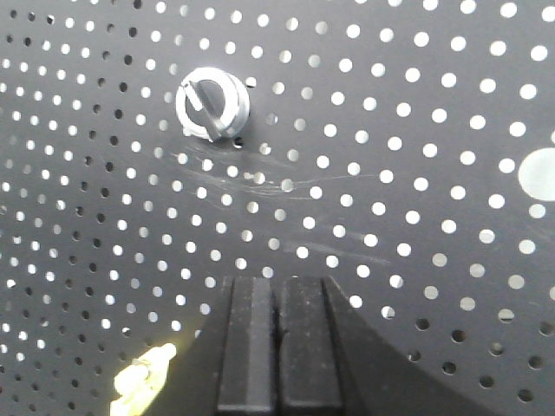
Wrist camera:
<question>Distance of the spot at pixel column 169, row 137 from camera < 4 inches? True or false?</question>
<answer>False</answer>
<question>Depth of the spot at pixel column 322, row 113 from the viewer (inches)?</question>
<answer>8.8</answer>
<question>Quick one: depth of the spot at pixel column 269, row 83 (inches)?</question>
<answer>9.1</answer>
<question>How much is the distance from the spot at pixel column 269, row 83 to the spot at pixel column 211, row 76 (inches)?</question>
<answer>1.2</answer>
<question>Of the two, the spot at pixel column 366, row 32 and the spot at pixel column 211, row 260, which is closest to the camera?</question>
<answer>spot at pixel column 366, row 32</answer>
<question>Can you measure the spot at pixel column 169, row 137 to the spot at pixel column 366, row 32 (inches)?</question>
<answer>4.9</answer>
